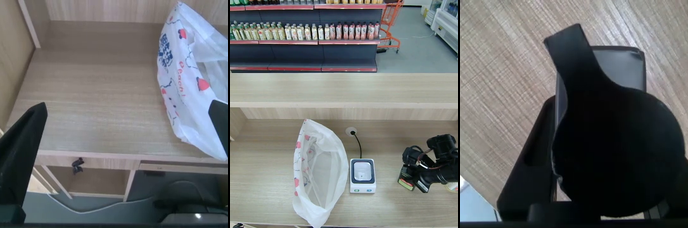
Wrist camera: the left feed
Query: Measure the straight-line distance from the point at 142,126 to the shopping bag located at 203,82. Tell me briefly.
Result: The distance is about 5.7 inches.
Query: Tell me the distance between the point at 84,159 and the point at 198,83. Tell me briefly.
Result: I get 10.5 inches.
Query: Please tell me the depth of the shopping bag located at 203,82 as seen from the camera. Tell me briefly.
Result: Close to 13.9 inches.
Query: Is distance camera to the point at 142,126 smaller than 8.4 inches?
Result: Nope
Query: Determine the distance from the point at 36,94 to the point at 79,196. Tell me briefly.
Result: Looks like 25.2 inches.
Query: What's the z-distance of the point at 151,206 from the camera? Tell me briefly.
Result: About 37.2 inches from the camera.
